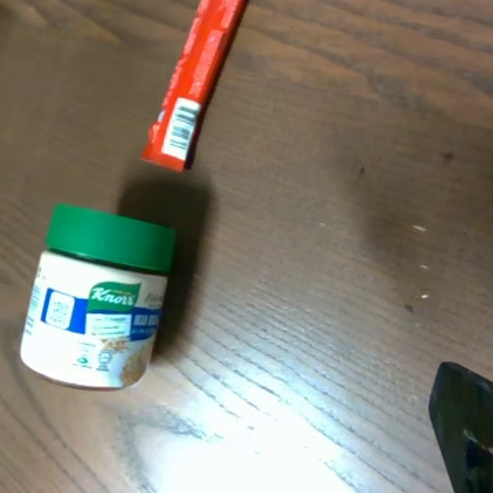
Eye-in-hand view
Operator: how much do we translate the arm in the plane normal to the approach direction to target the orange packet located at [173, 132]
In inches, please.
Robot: left 0.6 and up 0.9
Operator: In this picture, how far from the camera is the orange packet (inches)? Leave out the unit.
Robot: 10.1
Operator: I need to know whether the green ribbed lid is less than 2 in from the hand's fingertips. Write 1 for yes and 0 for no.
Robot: 0
